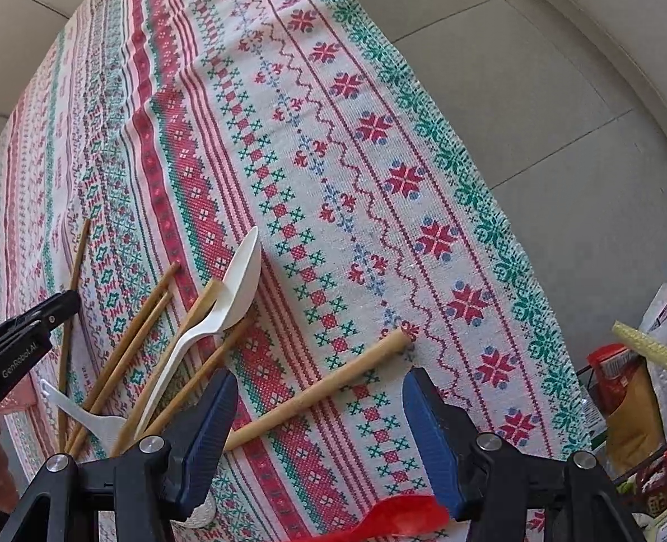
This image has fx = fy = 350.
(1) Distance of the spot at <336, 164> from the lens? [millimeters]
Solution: 151 mm
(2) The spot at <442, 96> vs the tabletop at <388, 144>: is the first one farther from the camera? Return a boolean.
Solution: True
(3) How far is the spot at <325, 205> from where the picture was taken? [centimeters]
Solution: 15.2 cm
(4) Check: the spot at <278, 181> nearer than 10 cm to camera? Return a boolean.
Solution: False
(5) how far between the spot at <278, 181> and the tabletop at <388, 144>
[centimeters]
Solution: 5.4 cm
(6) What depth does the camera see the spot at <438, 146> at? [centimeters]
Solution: 13.8 cm
